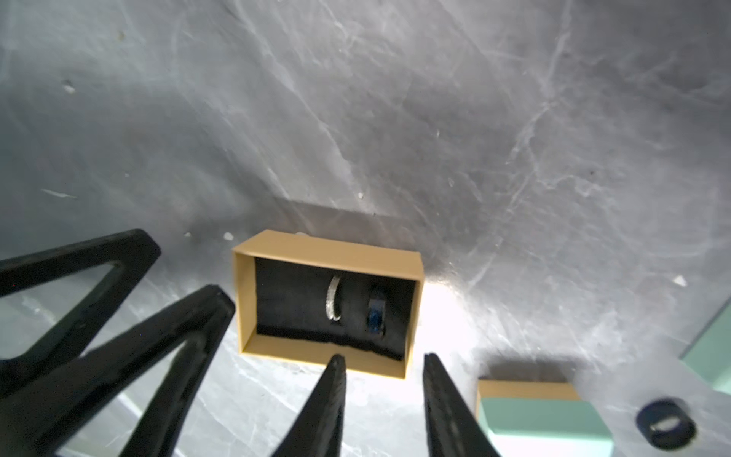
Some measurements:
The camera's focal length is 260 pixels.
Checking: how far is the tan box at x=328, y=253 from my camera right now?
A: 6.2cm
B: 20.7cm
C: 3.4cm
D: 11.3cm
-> D
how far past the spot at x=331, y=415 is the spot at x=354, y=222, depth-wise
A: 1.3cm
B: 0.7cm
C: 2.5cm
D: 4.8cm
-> D
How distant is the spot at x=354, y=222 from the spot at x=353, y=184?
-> 1.7cm
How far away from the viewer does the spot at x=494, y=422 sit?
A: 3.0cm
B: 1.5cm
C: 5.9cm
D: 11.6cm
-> D
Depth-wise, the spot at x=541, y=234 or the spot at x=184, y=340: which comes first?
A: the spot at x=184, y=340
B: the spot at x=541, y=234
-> A
